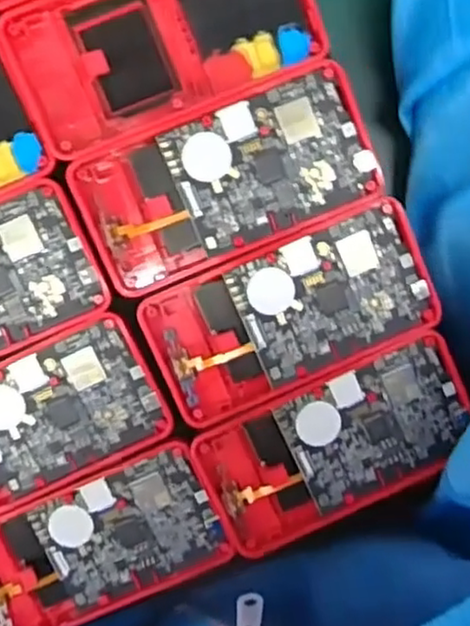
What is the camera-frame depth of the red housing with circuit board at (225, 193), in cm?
28.7
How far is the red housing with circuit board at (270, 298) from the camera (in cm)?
29.8
